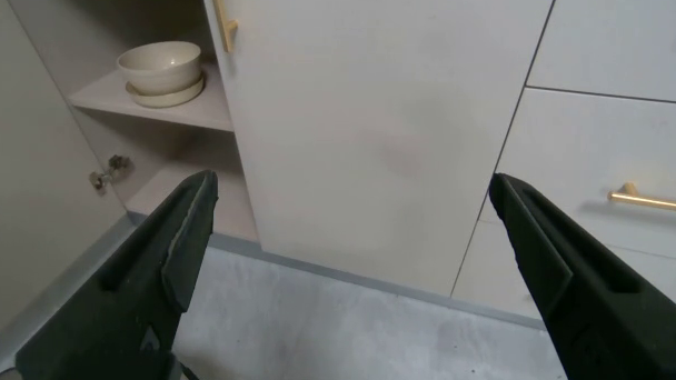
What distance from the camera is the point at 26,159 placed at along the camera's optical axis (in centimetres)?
66.1

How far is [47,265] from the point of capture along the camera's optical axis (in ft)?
2.43

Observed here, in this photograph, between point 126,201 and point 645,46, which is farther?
point 126,201

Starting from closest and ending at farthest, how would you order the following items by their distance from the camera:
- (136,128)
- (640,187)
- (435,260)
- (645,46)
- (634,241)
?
(645,46), (640,187), (634,241), (435,260), (136,128)

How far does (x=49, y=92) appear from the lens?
67.6cm

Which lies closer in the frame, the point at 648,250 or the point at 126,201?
the point at 648,250

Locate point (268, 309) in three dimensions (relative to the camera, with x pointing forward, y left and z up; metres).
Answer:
(0.823, 0.158, -0.270)

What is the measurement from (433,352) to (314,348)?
0.796 ft

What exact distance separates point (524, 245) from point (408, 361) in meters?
0.72

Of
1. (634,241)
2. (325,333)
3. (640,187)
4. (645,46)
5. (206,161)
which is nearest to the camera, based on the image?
(645,46)

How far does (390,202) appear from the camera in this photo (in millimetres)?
602

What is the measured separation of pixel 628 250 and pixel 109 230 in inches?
40.63

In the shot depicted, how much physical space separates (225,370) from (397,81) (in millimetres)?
644

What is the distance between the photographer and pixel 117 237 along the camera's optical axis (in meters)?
0.89

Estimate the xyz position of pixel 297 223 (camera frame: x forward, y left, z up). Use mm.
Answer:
(703, 79, -65)

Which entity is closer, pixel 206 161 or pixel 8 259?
pixel 8 259

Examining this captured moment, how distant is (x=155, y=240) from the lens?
0.09 metres

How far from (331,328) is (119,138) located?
2.141ft

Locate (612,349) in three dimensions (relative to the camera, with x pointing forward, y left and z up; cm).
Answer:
(7.1, -5.2, -3.0)

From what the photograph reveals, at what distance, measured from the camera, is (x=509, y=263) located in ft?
2.04

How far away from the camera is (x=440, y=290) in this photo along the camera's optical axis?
2.356 feet

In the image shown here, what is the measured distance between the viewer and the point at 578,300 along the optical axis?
80 millimetres

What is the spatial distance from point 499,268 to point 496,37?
39.6 cm
